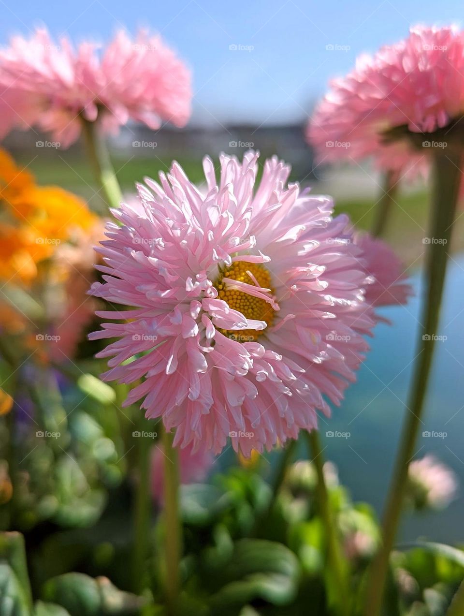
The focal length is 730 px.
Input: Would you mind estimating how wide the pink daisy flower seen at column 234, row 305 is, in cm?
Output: 4.1 cm, roughly.
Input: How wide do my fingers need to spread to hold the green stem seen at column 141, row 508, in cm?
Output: Just about 0.3 cm.
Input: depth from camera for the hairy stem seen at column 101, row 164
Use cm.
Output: I'd say 14.4 cm.
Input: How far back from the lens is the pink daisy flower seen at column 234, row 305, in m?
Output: About 0.109 m.
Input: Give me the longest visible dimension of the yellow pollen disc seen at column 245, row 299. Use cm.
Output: It comes to about 1.2 cm.
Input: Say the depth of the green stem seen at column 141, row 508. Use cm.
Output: The green stem seen at column 141, row 508 sits about 14.4 cm away.
